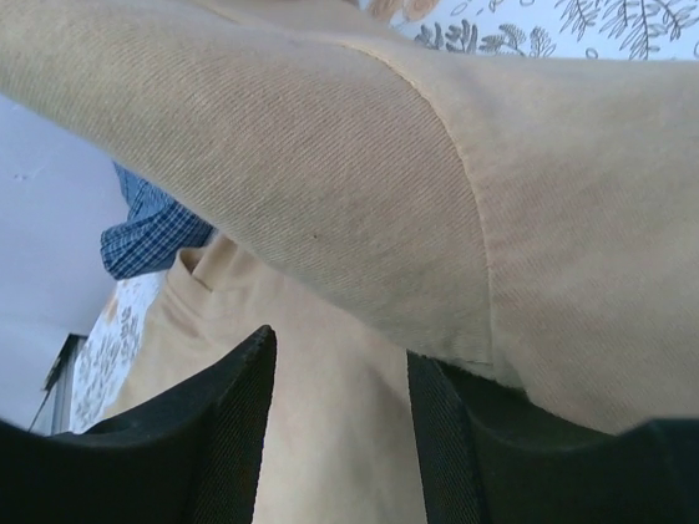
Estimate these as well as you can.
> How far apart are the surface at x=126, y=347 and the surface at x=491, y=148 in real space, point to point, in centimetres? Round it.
41cm.
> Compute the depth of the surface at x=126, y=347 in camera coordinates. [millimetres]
424mm.
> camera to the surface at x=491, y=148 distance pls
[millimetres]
96mm.
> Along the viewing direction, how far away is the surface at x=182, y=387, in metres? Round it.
0.10m.
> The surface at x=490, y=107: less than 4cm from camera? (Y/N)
N.
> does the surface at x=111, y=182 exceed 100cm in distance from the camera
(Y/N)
N.
